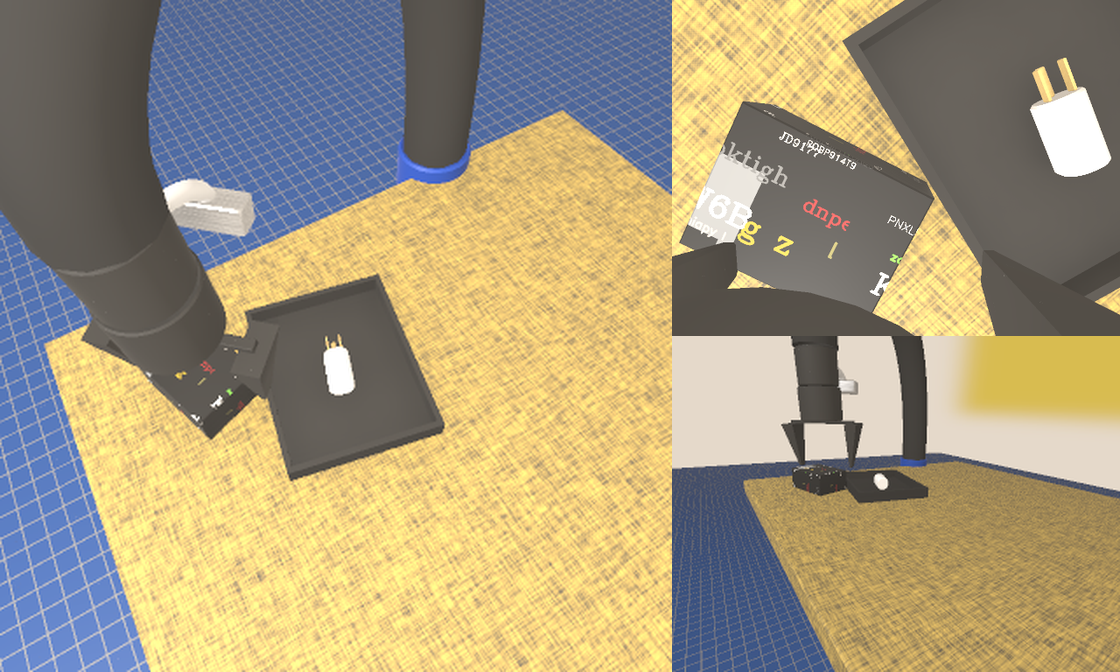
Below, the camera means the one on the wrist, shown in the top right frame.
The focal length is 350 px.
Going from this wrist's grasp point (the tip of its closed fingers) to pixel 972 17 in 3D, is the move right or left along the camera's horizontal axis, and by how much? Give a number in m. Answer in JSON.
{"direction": "right", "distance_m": 0.055}

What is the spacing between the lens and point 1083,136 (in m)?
0.162

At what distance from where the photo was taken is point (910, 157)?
19.4 cm

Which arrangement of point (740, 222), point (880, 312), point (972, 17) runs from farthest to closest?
point (880, 312), point (972, 17), point (740, 222)

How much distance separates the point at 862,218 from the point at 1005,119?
0.094 metres

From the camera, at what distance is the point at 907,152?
0.194 metres

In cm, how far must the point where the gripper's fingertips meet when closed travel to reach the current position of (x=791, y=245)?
3.3

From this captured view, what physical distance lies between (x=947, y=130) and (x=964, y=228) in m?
0.052

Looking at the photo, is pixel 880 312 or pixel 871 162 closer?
pixel 871 162

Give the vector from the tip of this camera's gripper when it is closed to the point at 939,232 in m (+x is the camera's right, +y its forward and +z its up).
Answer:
(0.041, 0.054, 0.002)

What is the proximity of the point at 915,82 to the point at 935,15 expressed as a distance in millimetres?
34

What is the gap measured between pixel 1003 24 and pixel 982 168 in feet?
0.248

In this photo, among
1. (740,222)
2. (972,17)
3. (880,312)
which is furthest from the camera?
(880,312)

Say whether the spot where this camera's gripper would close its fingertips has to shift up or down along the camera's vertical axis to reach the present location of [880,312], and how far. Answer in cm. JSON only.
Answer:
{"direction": "down", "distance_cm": 4.6}

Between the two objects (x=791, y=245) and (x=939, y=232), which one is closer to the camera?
(x=791, y=245)

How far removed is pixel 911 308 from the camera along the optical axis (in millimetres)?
206

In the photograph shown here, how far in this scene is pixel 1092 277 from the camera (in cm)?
19.2

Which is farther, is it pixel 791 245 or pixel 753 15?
pixel 753 15

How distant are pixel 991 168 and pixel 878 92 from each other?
0.075 metres

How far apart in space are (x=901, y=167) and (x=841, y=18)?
85 millimetres

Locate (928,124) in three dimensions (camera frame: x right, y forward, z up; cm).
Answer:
(1.8, 18.8, 2.4)

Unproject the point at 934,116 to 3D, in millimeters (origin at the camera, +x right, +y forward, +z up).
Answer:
(20, 188, 27)

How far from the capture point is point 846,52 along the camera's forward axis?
7.33 inches

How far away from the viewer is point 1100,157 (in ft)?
0.538

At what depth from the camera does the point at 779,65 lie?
0.187 metres

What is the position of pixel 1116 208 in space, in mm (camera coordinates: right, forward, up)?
(123, 195, -23)

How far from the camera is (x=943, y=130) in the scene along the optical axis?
0.189m
